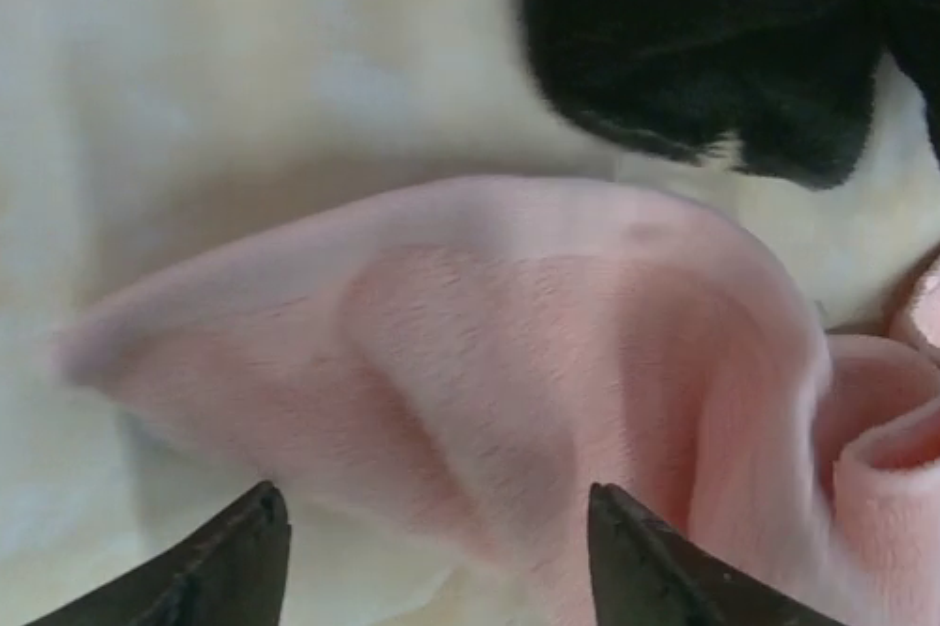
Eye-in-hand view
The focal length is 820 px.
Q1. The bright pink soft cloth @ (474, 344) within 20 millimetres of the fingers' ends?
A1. no

